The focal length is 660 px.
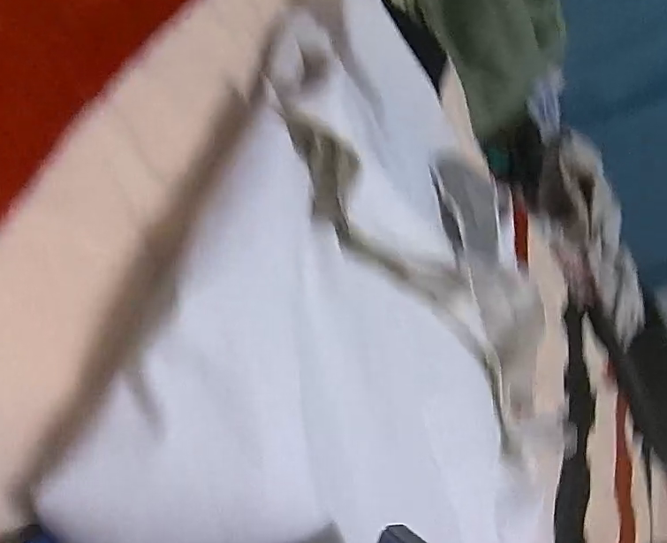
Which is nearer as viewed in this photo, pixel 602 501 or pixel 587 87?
pixel 602 501

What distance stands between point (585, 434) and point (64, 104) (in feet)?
2.045

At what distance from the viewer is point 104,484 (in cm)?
13.4

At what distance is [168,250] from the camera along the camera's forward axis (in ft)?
0.730

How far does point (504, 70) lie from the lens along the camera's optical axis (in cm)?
111.4

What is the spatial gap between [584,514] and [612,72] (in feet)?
4.661

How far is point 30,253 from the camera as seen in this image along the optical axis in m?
0.173

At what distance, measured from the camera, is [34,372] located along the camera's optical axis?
157 mm

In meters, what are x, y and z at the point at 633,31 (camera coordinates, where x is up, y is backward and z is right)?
(0.663, -1.566, 0.817)

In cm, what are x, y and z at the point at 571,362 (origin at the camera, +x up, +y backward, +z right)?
(-9.3, -71.1, 27.1)

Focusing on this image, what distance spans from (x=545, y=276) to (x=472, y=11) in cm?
59.5

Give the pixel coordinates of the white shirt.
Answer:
[287,399]

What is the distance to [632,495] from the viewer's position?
2.520 ft

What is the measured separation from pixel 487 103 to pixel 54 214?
1041 mm

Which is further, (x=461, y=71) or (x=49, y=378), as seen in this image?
(x=461, y=71)

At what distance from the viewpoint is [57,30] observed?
8.97 inches

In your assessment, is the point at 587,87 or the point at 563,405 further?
the point at 587,87

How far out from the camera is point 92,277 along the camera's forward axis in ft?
0.619
